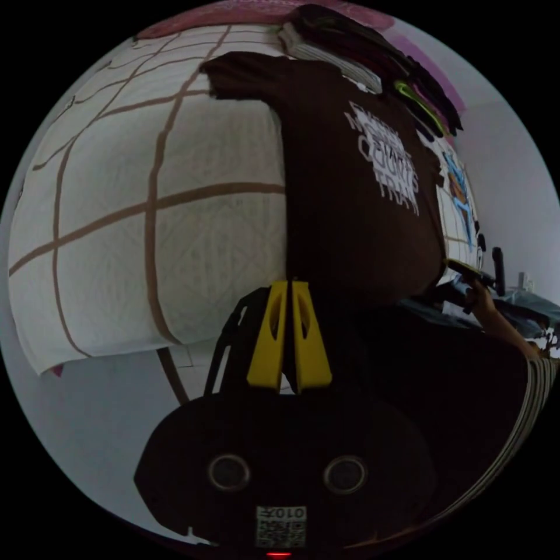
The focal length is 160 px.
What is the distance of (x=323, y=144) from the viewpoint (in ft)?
0.641

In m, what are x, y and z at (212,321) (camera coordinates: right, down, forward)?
(-0.079, 0.039, 0.171)

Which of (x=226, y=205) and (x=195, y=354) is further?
(x=195, y=354)

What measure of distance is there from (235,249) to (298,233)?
0.284 ft

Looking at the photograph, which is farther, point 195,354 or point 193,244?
point 195,354

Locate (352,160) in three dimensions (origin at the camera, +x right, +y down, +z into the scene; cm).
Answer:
(11.6, -21.1, 21.5)

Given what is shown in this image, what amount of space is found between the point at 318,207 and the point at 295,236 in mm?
53

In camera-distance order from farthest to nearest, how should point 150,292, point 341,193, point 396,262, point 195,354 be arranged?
1. point 195,354
2. point 396,262
3. point 341,193
4. point 150,292

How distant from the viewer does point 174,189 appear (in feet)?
0.435

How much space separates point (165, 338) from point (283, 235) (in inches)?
7.19

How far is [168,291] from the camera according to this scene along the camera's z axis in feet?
0.473

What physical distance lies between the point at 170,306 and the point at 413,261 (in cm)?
45.6

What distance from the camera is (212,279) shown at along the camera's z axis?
159mm

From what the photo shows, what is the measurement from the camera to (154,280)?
13.8cm

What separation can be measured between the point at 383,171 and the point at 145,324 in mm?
455

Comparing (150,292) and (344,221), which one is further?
(344,221)

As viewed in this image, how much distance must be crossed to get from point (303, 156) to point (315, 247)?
136mm

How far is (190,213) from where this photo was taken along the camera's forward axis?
0.142 meters

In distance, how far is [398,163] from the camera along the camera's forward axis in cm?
26.5

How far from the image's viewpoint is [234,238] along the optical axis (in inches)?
6.34

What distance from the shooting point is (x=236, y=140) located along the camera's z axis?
0.149m

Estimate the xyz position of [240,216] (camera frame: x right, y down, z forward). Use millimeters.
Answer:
(-45, -72, 159)

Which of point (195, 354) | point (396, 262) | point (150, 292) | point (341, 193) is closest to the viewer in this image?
point (150, 292)
